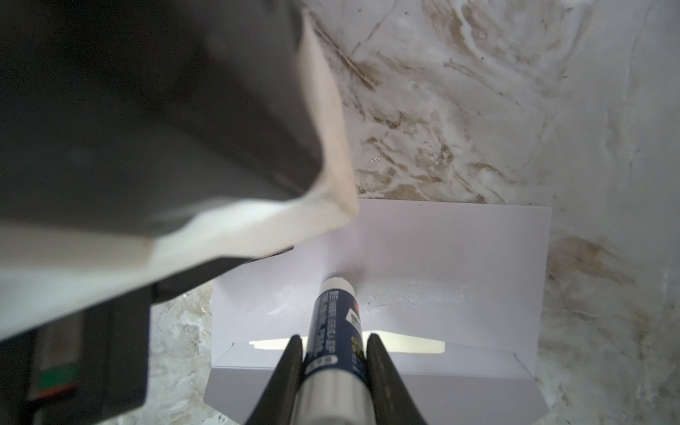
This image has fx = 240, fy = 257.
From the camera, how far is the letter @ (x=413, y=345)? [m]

0.162 m

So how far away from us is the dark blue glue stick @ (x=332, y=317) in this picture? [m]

0.104 m

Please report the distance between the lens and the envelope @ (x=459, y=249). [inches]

6.2 in

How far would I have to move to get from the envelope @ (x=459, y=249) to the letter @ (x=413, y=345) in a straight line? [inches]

2.7 in

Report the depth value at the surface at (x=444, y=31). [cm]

14.9 cm

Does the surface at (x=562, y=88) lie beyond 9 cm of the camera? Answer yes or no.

Yes

